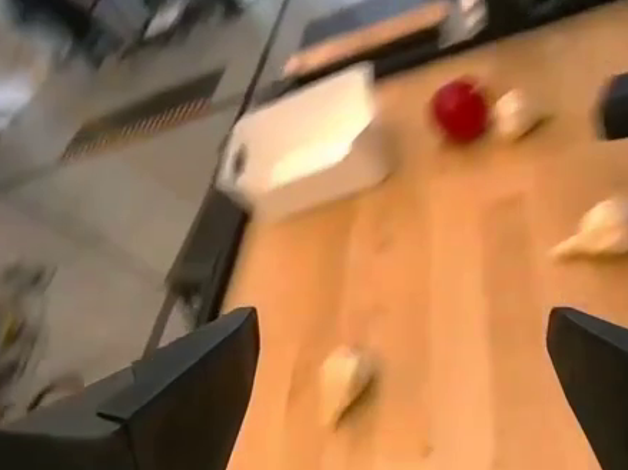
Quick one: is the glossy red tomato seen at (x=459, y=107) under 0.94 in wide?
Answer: no
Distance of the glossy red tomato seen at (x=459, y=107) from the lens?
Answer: 19.9 in
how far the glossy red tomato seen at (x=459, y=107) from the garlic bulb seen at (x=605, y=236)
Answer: 8.7 in
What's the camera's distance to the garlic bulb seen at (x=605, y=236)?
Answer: 14.3 in
